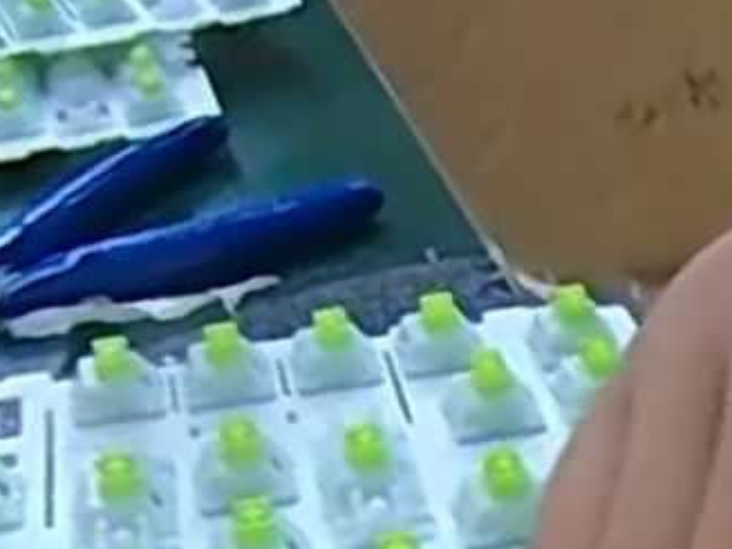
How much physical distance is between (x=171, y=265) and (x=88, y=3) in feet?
0.48

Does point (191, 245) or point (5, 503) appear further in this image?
point (191, 245)

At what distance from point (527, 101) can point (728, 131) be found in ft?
0.59

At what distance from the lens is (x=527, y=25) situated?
1176mm

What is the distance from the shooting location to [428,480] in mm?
266

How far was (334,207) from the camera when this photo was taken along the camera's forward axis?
410 mm

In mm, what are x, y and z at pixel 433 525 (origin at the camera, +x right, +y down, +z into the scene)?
(10, 37, 258)

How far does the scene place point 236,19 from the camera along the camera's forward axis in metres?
0.51

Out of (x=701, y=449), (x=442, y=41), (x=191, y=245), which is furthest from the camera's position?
(x=442, y=41)

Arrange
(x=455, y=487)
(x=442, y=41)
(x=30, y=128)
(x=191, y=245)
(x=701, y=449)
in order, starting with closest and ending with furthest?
(x=701, y=449), (x=455, y=487), (x=191, y=245), (x=30, y=128), (x=442, y=41)

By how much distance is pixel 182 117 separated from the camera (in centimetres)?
48.1

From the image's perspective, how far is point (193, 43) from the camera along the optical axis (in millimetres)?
517

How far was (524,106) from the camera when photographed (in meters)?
1.18

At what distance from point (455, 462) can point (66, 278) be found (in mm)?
145

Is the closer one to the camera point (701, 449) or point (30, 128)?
point (701, 449)

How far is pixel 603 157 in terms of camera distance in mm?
1211

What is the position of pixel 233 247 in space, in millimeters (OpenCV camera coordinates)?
(-30, -6, 403)

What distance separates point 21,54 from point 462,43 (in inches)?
26.64

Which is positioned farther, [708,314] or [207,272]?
[207,272]

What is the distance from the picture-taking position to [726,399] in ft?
0.51

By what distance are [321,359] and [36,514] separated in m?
0.06

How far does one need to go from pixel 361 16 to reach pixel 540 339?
2.689 ft

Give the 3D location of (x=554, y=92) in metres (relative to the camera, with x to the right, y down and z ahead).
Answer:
(0.127, -0.123, 1.183)
